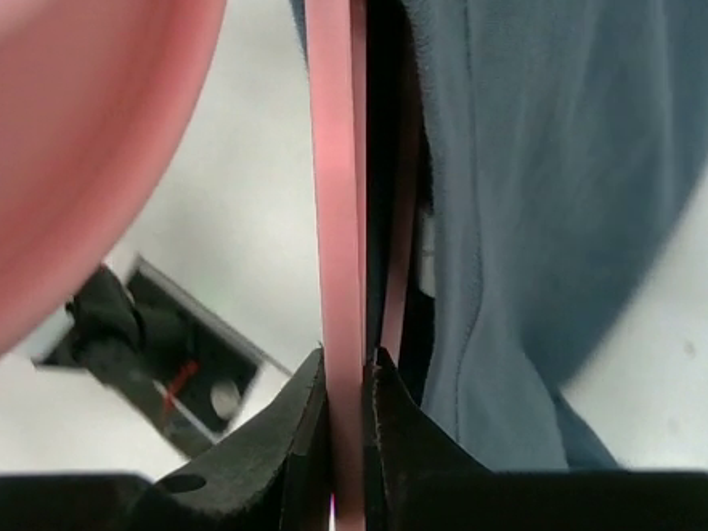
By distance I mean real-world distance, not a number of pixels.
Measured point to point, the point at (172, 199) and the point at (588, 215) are 45.0 cm apart.
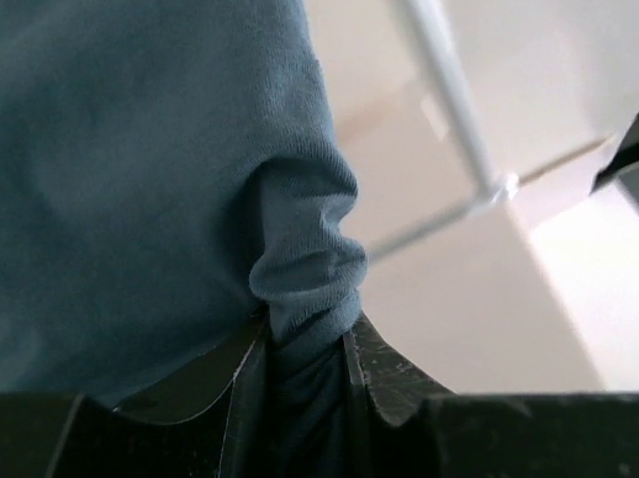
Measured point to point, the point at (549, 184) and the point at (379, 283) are 104.5 cm apart.
